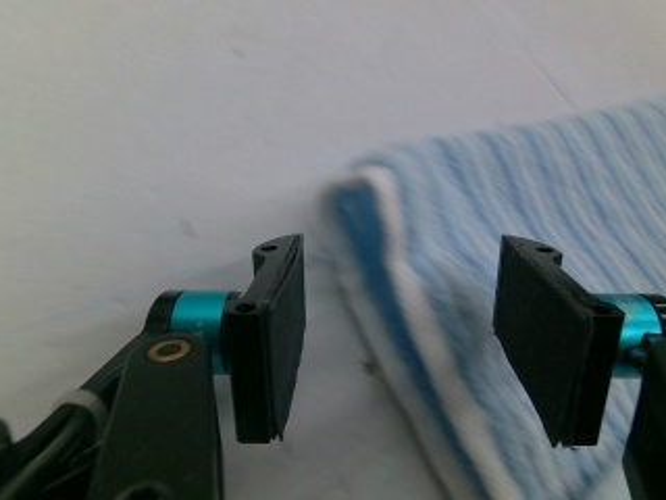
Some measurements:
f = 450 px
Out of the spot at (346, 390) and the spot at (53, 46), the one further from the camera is the spot at (53, 46).
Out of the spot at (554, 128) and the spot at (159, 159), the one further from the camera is the spot at (554, 128).
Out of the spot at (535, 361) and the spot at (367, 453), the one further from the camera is the spot at (367, 453).
